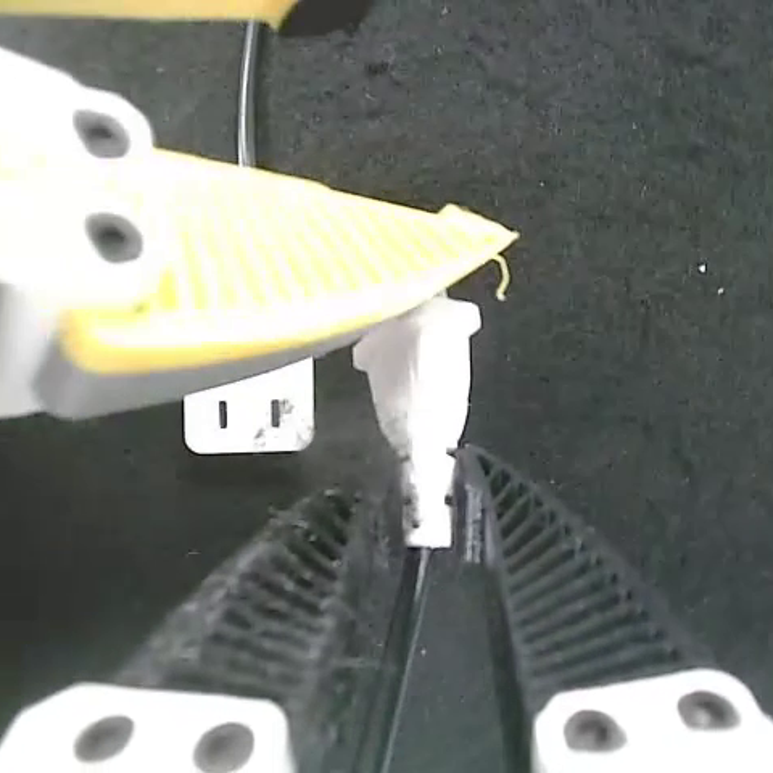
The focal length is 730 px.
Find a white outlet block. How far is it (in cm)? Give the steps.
Location: (261, 414)
Endpoints: (184, 406), (313, 406)
Apparent span = 313 - 184 = 129 px
Physical span ≈ 2.9 cm
Depth = focal length · physical span / apparent span = 730 · 2.9 / 129 = 16.4 cm
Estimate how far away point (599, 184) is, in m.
0.206
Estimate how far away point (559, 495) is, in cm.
20.8
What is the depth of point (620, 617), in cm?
9.0
